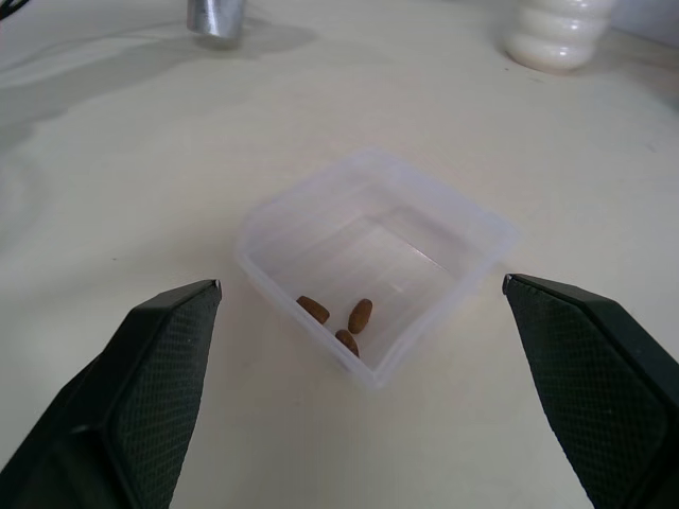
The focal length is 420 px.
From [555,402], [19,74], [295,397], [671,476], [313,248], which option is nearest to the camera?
[671,476]

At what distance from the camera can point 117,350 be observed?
0.07 meters

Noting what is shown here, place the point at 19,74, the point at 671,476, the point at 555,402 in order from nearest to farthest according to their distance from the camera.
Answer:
1. the point at 671,476
2. the point at 555,402
3. the point at 19,74

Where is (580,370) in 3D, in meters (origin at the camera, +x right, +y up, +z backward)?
(0.044, -0.021, -0.073)

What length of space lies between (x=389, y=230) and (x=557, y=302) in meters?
0.19

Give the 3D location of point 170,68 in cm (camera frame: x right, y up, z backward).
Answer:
(-15.8, 18.0, -40.9)

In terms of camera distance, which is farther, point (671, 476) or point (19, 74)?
point (19, 74)

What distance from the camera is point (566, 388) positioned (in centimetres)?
7.8

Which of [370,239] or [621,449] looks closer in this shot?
[621,449]

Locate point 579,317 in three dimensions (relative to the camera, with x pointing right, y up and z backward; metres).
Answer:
(0.045, -0.012, -0.074)

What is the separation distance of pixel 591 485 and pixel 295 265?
18.6cm

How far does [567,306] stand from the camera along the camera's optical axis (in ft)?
0.26

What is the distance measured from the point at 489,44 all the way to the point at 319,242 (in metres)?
0.42

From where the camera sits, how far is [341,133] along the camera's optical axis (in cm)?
34.2

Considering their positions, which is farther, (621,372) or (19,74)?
(19,74)

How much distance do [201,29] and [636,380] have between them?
17.63 inches

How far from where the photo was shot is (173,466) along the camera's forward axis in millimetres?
72

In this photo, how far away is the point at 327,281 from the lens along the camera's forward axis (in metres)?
0.23

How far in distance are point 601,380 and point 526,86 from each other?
1.485 feet

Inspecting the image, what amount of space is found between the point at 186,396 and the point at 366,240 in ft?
0.63

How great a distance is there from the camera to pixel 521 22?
0.45 metres

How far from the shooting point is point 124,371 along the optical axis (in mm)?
62

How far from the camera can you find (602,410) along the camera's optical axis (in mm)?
68
